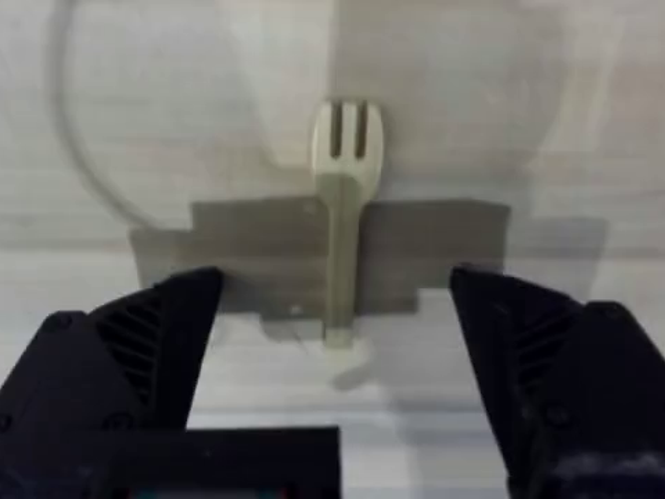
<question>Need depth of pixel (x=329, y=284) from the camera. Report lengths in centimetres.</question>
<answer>It's roughly 20.9 cm from the lens.</answer>
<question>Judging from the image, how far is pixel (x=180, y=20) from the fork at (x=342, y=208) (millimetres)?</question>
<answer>About 83 mm apart.</answer>
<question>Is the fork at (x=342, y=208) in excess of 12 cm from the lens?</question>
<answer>Yes.</answer>
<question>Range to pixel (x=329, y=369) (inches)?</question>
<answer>Roughly 9.3 in from the viewpoint.</answer>
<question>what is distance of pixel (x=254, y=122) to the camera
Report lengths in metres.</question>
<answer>0.177 m.</answer>
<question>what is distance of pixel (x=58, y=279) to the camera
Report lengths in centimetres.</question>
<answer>About 20.7 cm.</answer>
